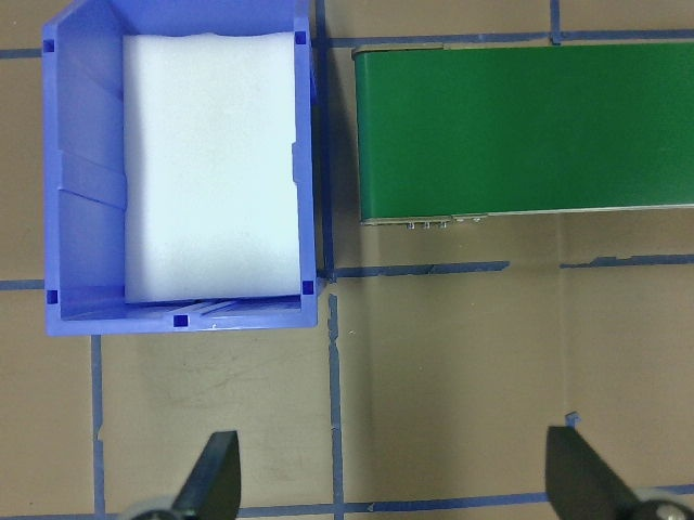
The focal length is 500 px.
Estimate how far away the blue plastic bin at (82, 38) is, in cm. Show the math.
True span ≈ 21.2 cm
Edge pixels: (45, 167), (311, 164)
Span in the image = √((311 - 45)² + (167 - 164)²) = 266 px
Distance from the camera = focal length · true span / span in the image = 500 · 21.2 / 266 = 39.8 cm
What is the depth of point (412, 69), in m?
0.454
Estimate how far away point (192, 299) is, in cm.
49.1
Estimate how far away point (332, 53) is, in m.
0.520
